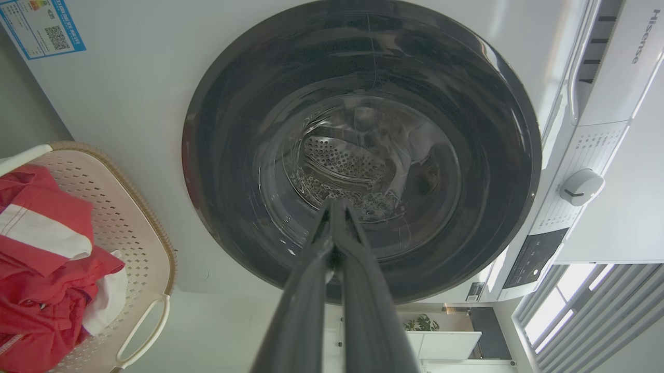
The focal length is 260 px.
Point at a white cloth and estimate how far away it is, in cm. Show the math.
Pixel: (105, 309)
Endpoints: (96, 296), (123, 307)
Size in pixels = sqrt((123 - 96)^2 + (307 - 296)^2) = 29 px
Actual size: about 4.4 cm
Depth = focal length * actual size / size in pixels = 260 * 4.4 / 29 = 39.4 cm
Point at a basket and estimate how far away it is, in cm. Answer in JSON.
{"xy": [91, 177], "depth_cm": 33.6}
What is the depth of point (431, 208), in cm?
39.3
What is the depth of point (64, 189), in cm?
34.6
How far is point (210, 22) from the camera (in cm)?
28.1
